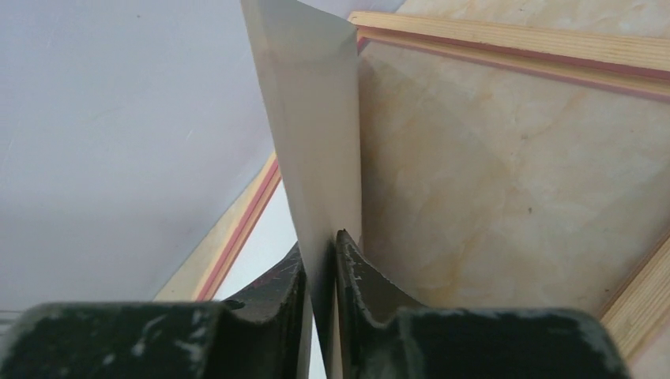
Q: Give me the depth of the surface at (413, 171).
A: 26.0 cm
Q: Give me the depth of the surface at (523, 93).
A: 21.6 cm
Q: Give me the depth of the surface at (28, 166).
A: 38.2 cm
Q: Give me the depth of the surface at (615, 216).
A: 16.3 cm
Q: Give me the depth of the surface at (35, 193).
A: 40.7 cm
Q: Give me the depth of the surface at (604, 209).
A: 16.7 cm
